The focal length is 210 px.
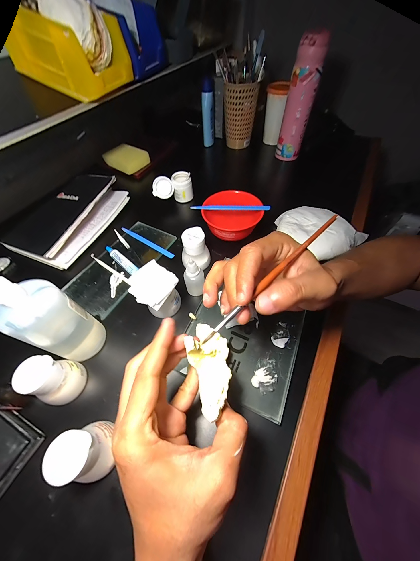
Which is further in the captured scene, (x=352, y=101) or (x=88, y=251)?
(x=352, y=101)

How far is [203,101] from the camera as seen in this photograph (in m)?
0.538

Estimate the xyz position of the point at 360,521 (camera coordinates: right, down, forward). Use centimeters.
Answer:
(23.7, 38.0, 32.5)

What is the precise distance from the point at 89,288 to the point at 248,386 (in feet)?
0.958

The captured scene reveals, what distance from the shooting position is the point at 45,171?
46.8 centimetres

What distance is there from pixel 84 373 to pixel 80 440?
9.7 centimetres

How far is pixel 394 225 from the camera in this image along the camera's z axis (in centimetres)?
84.3

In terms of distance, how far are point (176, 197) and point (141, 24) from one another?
298mm

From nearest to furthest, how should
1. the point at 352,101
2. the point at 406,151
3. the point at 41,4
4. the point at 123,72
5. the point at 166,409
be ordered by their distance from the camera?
the point at 166,409 < the point at 41,4 < the point at 123,72 < the point at 352,101 < the point at 406,151

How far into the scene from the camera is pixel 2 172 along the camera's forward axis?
433 millimetres

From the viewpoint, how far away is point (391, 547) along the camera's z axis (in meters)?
0.260

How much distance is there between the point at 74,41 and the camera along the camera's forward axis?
0.929 ft

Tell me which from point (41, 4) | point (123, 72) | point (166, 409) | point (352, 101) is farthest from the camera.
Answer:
point (352, 101)

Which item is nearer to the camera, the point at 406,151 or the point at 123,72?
the point at 123,72

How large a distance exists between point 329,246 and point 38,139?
61.8 centimetres

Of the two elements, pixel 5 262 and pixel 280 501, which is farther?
pixel 5 262

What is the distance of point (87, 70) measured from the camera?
1.005ft

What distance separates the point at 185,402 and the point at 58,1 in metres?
0.509

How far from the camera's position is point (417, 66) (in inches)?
14.24

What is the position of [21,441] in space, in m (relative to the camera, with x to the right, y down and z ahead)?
(-0.200, 0.171, 0.219)

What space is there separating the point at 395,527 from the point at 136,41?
0.875 metres

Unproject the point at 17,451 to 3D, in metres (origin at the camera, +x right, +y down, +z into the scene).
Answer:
(-0.202, 0.179, 0.216)

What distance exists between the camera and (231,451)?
14.3cm
